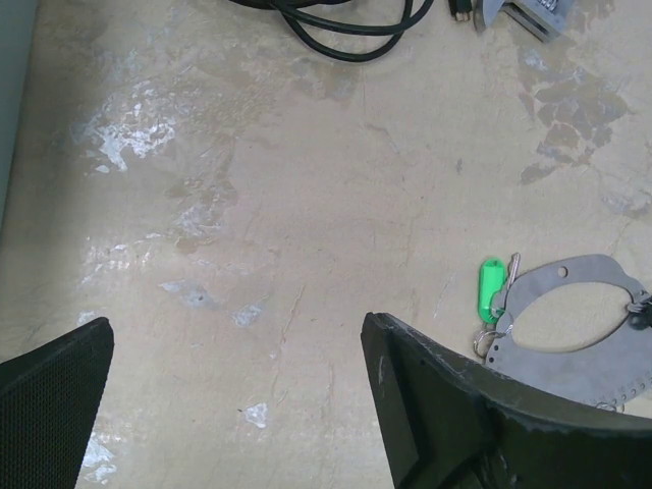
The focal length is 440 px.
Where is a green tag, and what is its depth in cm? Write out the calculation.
Position in the image: (493, 270)
Opposite edges: (487, 322), (495, 258)
Apparent span = sqrt((495 - 487)^2 + (322 - 258)^2) = 64 px
Real span: about 4.8 cm
Distance = focal length * real span / apparent span = 440 * 4.8 / 64 = 33.0 cm
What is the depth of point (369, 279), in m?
0.317
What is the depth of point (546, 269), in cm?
33.8
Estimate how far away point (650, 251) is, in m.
0.353
